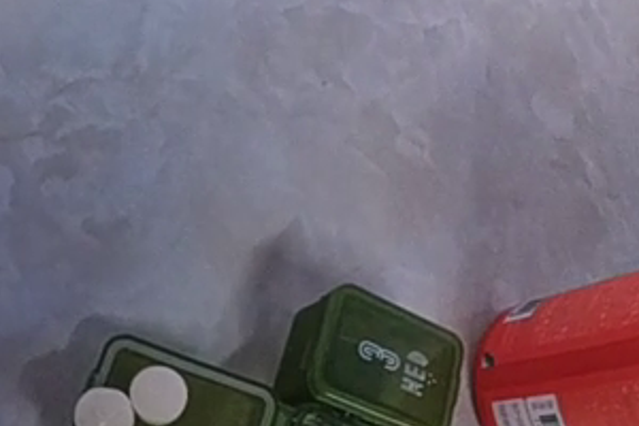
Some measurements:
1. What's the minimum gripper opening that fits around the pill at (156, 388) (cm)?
around 1.2 centimeters
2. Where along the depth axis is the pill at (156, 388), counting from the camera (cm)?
around 15.3 centimeters
